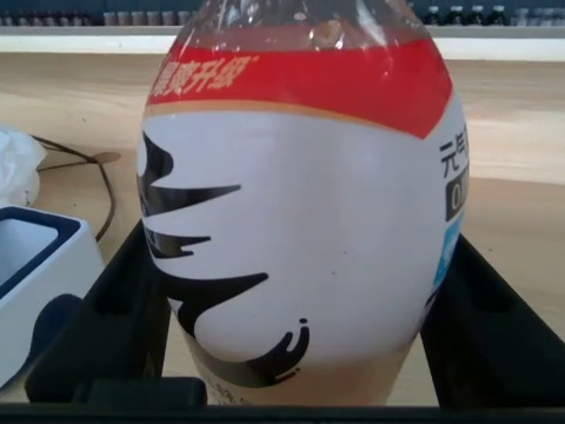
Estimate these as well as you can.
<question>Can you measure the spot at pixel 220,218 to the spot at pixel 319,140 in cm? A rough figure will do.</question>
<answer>2 centimetres</answer>
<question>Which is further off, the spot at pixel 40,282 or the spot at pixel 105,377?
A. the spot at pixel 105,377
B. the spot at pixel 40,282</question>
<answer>B</answer>
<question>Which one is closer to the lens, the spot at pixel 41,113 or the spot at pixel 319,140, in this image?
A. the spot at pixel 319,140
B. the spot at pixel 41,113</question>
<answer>A</answer>
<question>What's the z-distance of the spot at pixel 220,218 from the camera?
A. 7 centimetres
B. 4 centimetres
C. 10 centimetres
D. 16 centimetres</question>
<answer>A</answer>
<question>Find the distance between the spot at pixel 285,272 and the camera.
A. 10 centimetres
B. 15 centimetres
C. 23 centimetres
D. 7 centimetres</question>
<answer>D</answer>
